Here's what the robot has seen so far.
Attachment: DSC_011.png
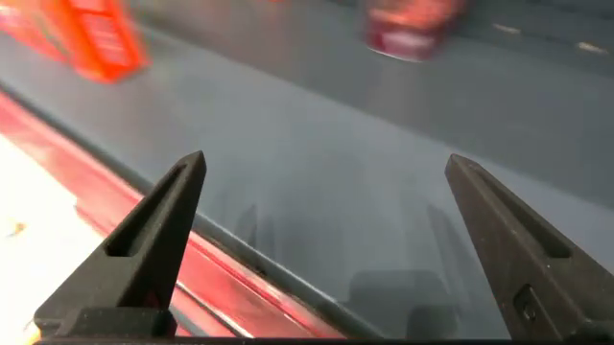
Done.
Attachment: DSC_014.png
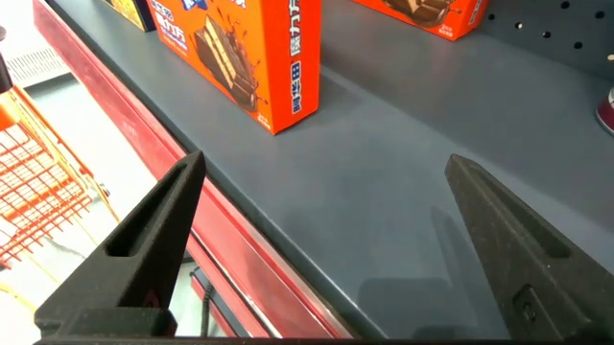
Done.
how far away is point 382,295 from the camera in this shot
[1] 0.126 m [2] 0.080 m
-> 1
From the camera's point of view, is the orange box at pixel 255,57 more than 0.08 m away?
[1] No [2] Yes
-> 2
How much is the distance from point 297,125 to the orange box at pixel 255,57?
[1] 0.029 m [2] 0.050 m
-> 2
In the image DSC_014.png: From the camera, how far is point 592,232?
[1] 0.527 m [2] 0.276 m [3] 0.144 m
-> 3
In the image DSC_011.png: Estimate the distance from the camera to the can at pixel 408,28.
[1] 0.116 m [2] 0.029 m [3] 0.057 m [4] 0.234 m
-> 4
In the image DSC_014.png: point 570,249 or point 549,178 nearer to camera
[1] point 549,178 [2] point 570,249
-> 2
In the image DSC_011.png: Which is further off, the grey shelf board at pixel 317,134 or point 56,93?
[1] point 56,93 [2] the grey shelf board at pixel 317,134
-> 1
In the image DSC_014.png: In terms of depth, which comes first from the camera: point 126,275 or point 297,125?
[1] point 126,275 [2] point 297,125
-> 1
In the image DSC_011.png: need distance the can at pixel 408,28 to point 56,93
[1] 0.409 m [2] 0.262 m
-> 2
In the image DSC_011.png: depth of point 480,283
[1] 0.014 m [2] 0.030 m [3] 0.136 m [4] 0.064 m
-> 3
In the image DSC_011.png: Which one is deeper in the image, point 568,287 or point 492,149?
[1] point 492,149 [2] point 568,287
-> 1
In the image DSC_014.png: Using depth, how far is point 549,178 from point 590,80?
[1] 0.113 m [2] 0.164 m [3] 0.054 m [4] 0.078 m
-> 1
